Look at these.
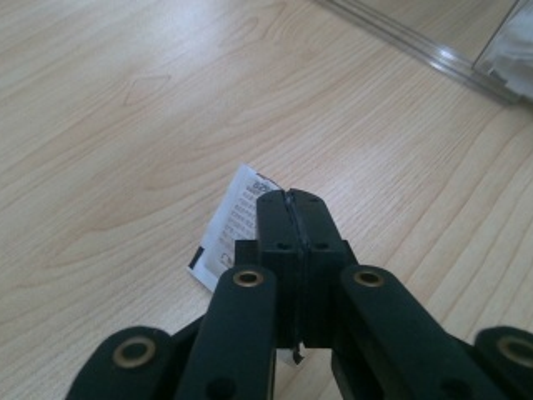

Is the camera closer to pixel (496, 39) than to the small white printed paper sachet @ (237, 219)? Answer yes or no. no
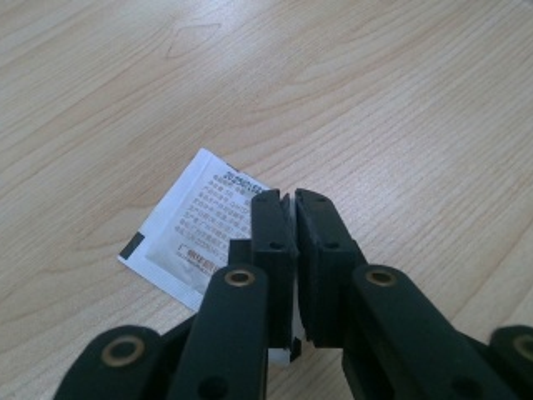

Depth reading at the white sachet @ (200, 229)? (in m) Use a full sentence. The white sachet @ (200, 229) appears at a camera distance of 0.126 meters.
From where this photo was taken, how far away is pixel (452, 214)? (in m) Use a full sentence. The estimated depth of pixel (452, 214) from the camera is 0.129 meters.
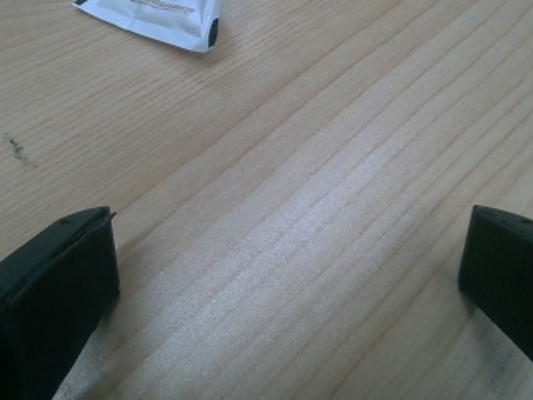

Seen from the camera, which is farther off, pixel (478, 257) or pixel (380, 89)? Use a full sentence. Measured from the camera, the farther of pixel (478, 257) and pixel (380, 89) is pixel (380, 89).
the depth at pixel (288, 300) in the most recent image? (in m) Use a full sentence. From where the picture was taken, pixel (288, 300) in the most recent image is about 0.096 meters away.
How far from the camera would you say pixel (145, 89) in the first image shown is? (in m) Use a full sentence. Looking through the camera, pixel (145, 89) in the first image shown is about 0.197 meters away.
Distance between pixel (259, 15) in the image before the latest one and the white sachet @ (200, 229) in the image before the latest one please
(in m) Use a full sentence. As the crow flies, pixel (259, 15) in the image before the latest one to the white sachet @ (200, 229) in the image before the latest one is 0.110 meters.
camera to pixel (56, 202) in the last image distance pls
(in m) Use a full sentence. The z-distance from the camera to pixel (56, 202) in the last image is 0.105 meters.
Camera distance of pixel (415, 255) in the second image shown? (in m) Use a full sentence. Pixel (415, 255) in the second image shown lies at roughly 0.122 meters from the camera.
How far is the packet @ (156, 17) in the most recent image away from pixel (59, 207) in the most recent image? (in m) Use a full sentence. The distance separating the packet @ (156, 17) in the most recent image and pixel (59, 207) in the most recent image is roughly 0.079 meters.
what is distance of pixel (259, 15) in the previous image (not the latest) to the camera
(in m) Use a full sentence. Seen from the camera, pixel (259, 15) in the previous image (not the latest) lies at a depth of 0.172 meters.
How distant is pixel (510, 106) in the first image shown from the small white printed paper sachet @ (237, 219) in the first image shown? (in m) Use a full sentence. The actual distance between the small white printed paper sachet @ (237, 219) in the first image shown and pixel (510, 106) in the first image shown is close to 0.170 meters.
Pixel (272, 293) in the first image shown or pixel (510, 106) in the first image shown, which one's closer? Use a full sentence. Of pixel (510, 106) in the first image shown and pixel (272, 293) in the first image shown, the lower depth value goes to pixel (272, 293) in the first image shown.
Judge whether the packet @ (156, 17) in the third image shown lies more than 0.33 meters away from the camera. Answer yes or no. no
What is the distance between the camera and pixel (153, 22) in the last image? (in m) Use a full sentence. Pixel (153, 22) in the last image lies at roughly 0.133 meters from the camera.
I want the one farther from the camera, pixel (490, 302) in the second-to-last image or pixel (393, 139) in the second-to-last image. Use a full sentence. Of the pair pixel (490, 302) in the second-to-last image and pixel (393, 139) in the second-to-last image, the one farther out is pixel (393, 139) in the second-to-last image.
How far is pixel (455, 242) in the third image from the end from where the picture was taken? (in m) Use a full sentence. The range from the camera to pixel (455, 242) in the third image from the end is 0.162 meters.
